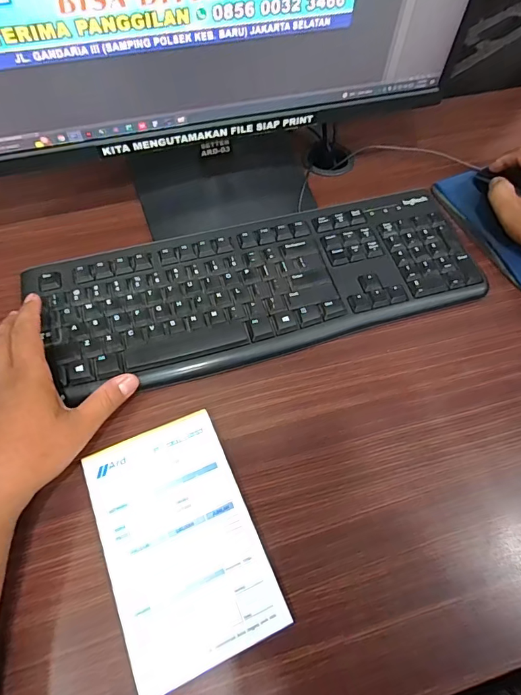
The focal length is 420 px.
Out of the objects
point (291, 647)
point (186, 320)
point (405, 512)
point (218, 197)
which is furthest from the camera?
point (218, 197)

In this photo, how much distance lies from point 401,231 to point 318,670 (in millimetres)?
389

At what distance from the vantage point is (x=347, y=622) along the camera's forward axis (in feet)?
0.955

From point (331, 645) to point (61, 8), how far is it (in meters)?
0.490

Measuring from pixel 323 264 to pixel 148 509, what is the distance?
27.2 cm

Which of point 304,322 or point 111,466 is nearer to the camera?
point 111,466

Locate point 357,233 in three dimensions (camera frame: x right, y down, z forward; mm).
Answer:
(102, -119, 435)

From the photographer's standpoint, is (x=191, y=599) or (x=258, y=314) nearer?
(x=191, y=599)

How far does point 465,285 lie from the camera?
41.3 centimetres

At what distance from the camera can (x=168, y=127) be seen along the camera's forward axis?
1.307 feet

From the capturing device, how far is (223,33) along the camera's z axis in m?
0.347

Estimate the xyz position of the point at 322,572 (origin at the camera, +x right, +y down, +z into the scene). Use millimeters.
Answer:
(46, 165, 306)

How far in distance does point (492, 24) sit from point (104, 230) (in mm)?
565

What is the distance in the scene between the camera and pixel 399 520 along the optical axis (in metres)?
0.324

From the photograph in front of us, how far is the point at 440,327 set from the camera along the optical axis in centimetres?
40.8

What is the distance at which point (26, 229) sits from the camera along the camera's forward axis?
46.2cm

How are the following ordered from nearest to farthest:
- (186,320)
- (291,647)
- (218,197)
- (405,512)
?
(291,647)
(405,512)
(186,320)
(218,197)

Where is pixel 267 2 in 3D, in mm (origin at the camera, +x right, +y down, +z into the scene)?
(6, -280, 338)

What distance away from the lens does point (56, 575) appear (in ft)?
0.983

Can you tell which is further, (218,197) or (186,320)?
(218,197)

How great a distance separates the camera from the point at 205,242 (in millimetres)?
423

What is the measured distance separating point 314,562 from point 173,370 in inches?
7.45

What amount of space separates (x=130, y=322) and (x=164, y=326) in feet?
0.104
